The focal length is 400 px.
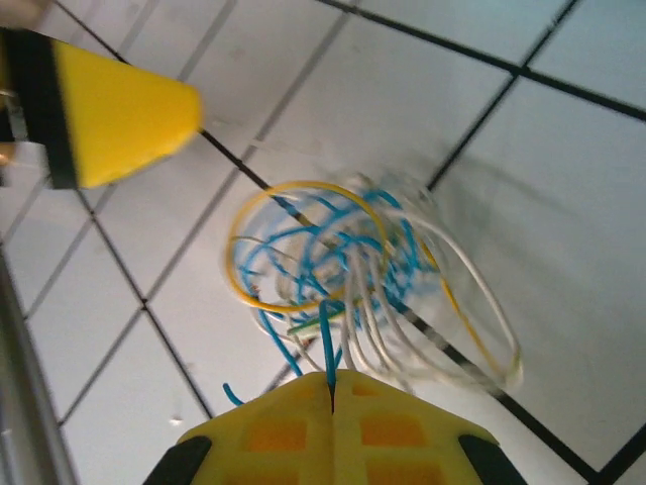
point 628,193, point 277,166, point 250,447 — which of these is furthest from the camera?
point 277,166

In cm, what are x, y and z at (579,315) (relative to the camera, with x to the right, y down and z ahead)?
(8.1, 2.2, 12.4)

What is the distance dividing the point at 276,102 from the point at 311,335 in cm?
12.8

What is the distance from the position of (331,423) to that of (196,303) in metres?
0.161

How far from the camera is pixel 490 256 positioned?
0.142 m

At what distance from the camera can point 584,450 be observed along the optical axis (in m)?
0.116

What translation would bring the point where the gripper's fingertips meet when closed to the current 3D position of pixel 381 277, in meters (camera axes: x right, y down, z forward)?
(0.020, -0.023, 0.059)

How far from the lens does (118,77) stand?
15.2 cm

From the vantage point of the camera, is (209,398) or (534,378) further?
(209,398)

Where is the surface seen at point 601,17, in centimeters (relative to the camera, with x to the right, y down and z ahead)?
(10.0, -8.2, 14.2)

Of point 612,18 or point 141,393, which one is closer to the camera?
point 612,18

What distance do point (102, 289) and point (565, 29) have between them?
0.931 feet

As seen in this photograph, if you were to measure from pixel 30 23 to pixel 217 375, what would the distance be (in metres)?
0.556

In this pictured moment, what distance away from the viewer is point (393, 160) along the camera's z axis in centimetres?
17.2

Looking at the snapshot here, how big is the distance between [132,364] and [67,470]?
77 mm

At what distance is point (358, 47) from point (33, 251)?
0.994 ft

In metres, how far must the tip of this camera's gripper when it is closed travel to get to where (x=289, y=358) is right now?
0.083

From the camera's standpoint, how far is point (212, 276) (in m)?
0.211

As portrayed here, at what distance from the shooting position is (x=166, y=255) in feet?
0.772

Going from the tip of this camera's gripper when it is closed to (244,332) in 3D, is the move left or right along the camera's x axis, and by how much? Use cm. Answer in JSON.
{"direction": "left", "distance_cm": 3.9}

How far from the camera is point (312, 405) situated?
74 millimetres

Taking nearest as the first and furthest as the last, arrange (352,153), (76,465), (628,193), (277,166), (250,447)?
(250,447)
(628,193)
(352,153)
(277,166)
(76,465)

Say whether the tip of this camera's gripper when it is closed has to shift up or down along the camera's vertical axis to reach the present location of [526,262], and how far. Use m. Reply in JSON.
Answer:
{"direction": "up", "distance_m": 0.029}

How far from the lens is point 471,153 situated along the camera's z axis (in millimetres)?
155

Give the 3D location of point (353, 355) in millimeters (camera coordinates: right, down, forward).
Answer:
(13, 44, 161)

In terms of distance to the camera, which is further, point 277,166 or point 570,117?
point 277,166

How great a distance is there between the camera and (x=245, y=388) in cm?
18.3
